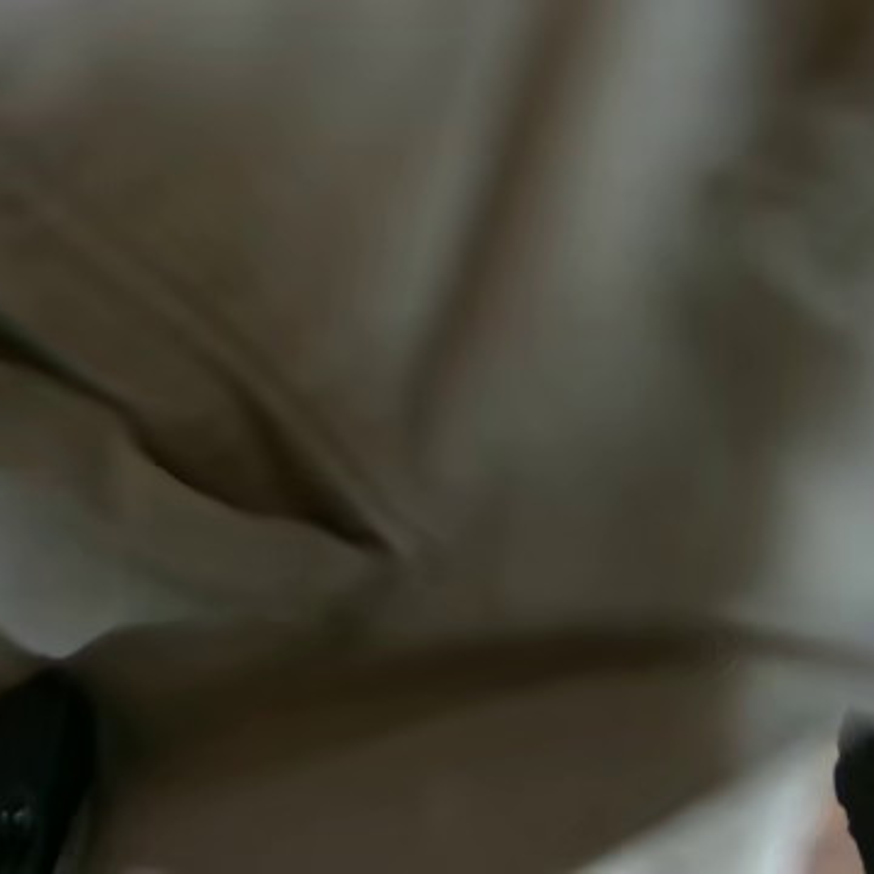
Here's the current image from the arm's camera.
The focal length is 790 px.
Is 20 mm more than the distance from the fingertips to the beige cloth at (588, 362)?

no

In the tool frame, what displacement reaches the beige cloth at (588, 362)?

right by 15 mm, then up by 39 mm, then forward by 19 mm

